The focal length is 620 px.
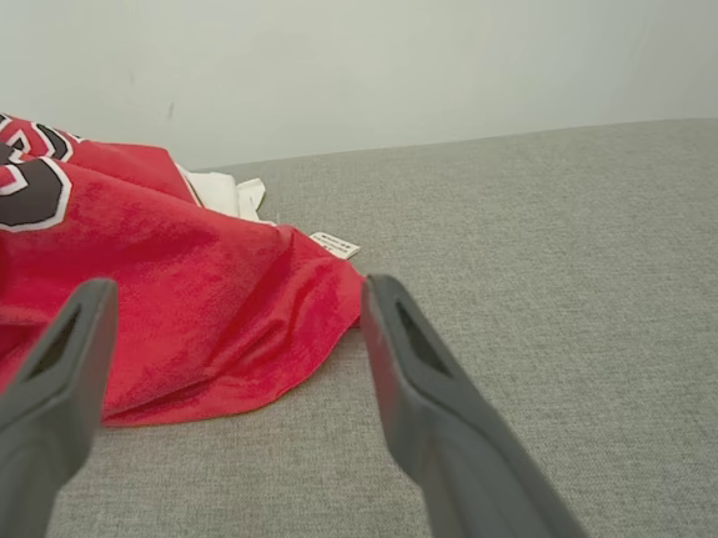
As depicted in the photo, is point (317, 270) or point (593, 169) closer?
point (317, 270)

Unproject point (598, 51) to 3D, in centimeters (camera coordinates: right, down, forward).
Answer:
(22.4, -20.6, 62.1)

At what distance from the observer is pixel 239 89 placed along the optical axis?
2.003 ft

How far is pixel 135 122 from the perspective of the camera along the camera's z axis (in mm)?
618

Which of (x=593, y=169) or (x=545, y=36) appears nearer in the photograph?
(x=593, y=169)

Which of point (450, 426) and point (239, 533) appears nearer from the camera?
point (450, 426)

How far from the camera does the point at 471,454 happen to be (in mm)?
78

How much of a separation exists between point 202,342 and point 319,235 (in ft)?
0.430

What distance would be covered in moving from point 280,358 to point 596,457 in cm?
12.0

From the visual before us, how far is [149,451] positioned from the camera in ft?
0.740

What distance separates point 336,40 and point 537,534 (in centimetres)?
58.5

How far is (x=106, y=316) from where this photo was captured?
99 mm

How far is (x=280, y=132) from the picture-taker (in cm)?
63.6

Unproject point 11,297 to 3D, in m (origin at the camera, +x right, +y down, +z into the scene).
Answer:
(-0.131, 0.011, 0.215)

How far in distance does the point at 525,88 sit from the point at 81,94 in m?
0.446

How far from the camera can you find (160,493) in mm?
212

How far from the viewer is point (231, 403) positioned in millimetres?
238

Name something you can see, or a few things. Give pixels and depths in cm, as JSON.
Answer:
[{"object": "garment", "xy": [48, 282], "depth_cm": 22.0}]
